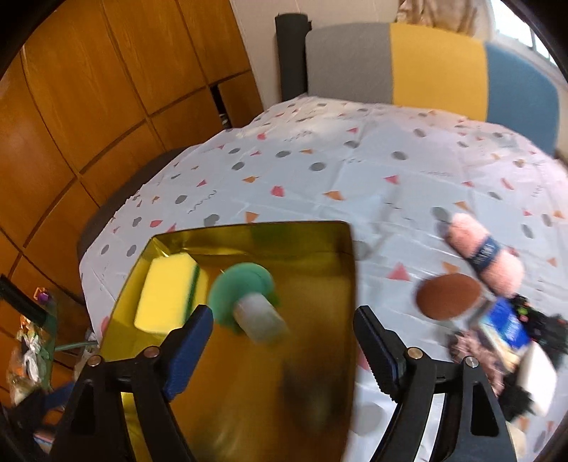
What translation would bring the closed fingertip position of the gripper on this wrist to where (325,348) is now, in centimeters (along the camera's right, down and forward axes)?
(3.9, 5.8, 5.8)

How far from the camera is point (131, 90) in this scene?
1.834 ft

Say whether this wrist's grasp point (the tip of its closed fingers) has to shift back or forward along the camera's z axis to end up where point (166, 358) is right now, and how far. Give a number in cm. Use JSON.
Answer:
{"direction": "back", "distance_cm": 6.3}

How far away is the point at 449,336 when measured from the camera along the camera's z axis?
0.519 ft

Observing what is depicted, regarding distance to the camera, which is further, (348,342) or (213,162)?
(213,162)

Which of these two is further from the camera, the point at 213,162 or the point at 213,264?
the point at 213,162

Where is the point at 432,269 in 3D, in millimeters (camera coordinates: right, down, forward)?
(172, 25, 206)

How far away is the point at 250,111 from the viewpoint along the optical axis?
1.178 meters

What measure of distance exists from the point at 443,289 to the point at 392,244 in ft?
0.303

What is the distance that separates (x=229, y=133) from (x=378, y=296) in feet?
2.118

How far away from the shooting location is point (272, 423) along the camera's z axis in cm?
15.1

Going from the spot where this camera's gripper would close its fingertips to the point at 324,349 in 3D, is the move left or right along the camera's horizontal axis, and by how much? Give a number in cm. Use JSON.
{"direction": "right", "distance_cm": 3.8}

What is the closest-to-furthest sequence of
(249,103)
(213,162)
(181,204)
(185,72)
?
(181,204), (213,162), (185,72), (249,103)

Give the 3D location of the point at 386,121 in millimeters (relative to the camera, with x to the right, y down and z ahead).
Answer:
(259, -314, 430)

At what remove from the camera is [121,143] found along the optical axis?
0.634 m

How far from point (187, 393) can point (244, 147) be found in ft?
1.706

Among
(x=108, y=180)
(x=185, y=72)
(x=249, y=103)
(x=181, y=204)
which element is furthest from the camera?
(x=249, y=103)

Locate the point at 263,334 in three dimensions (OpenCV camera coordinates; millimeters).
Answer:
(-17, 77, 185)

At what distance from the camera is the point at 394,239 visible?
24.4cm

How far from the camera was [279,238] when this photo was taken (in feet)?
0.806

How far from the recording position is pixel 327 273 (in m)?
0.238

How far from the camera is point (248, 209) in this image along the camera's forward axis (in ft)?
1.104

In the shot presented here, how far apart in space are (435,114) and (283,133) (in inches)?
21.59

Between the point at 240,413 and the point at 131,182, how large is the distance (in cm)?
81.2

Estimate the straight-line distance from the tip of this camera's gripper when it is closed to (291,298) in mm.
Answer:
101

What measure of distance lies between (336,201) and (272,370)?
23.6cm

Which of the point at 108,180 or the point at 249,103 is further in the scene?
the point at 249,103
